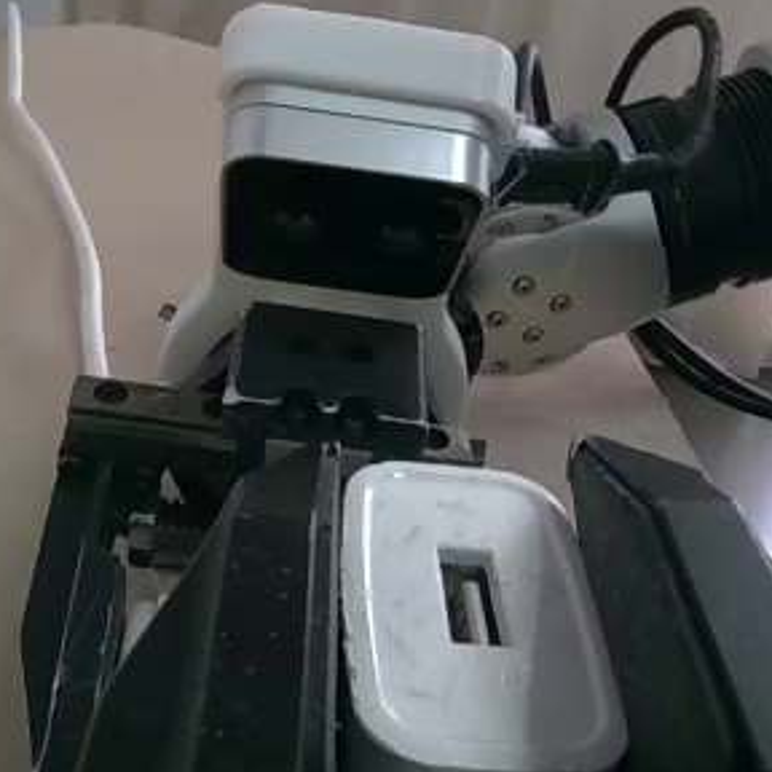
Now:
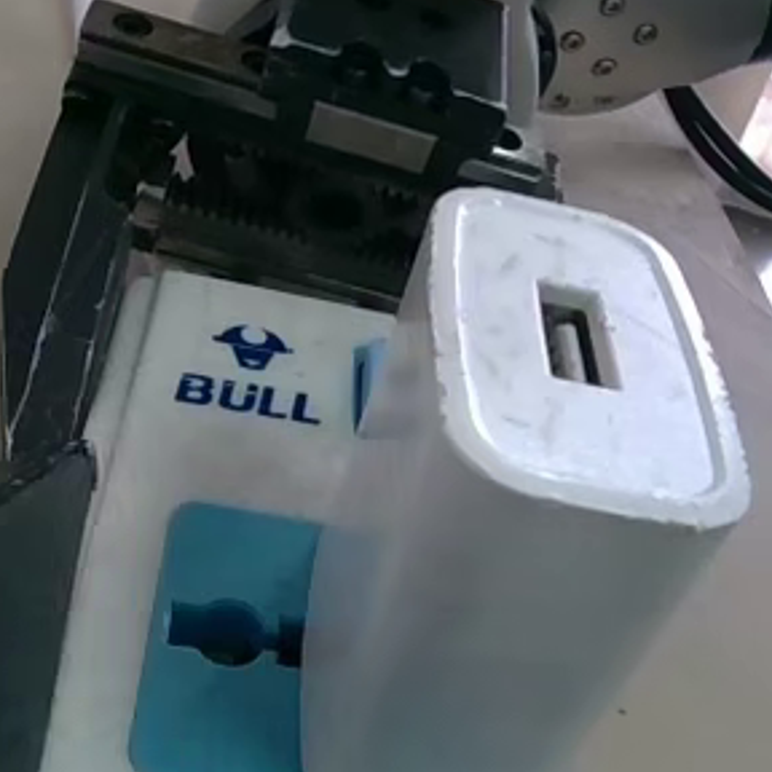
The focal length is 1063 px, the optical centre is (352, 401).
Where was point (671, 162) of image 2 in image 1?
[634, 390]
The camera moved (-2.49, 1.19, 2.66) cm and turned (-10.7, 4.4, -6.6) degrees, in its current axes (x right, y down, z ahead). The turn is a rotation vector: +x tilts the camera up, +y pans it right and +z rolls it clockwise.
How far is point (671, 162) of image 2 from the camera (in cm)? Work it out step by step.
Match in image 1: (634, 390)
Lens distortion: small
With the camera's turn undone = (634, 390) rotated by (10.7, -4.4, 6.6) degrees = (563, 219)
Parallax in x = 563 − 671 = -108 px
Pixels from centre = 563 − 352 = 211 px
Depth = (focal length × move right − pixels from centre × move ahead) ÷ parallax = (1063 × (-2.49) − 211 × 2.66) ÷ (-108) = (-2646.87 − 561.26) ÷ (-108) = -3208.13 ÷ (-108) = 29.7 cm
